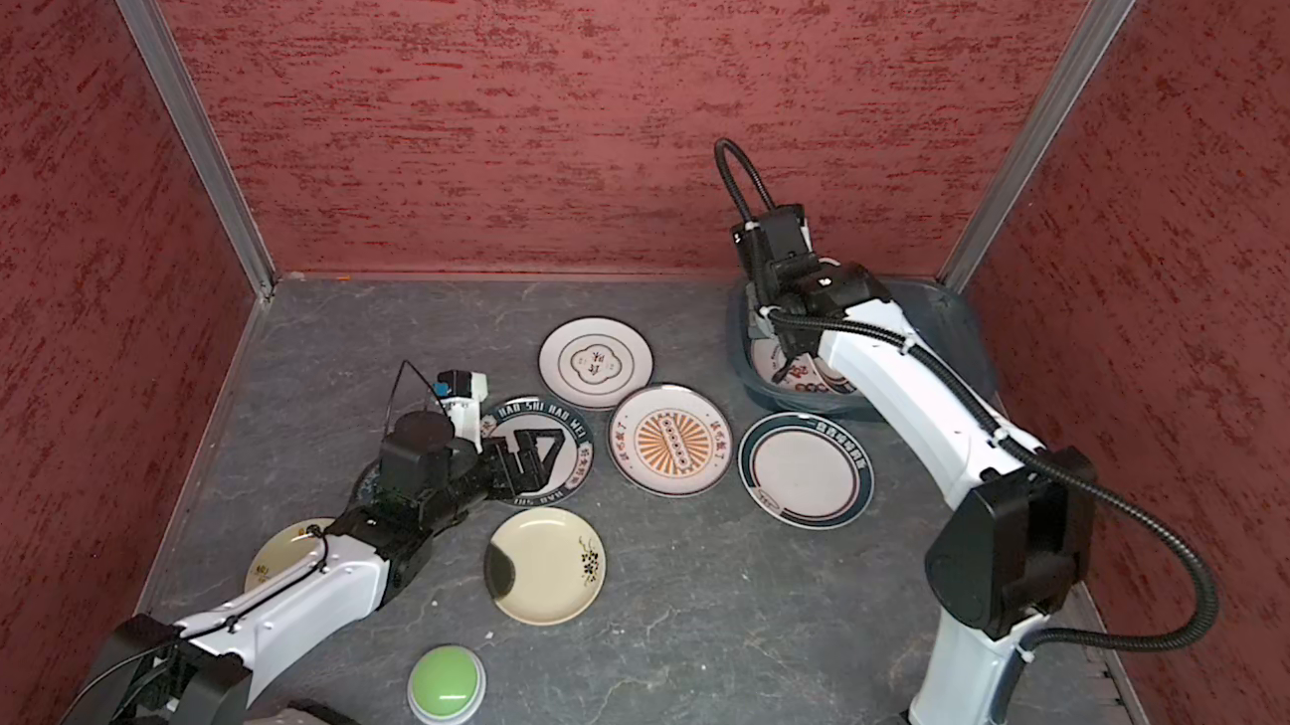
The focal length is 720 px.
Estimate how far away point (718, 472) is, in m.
0.993
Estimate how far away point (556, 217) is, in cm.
118.4
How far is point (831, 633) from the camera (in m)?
0.872
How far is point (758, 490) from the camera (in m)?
0.973
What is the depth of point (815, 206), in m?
1.167
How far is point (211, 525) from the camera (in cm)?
94.9
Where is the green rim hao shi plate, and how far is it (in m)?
(571, 468), 0.998 m
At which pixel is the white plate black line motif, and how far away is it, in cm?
(595, 360), 112.7 cm
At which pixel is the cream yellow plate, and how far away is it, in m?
(561, 562), 0.917 m
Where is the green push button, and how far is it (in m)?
(447, 684), 0.801 m
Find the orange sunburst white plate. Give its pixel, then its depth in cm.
(663, 436), 103.6 cm
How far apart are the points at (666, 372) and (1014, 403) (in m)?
0.544
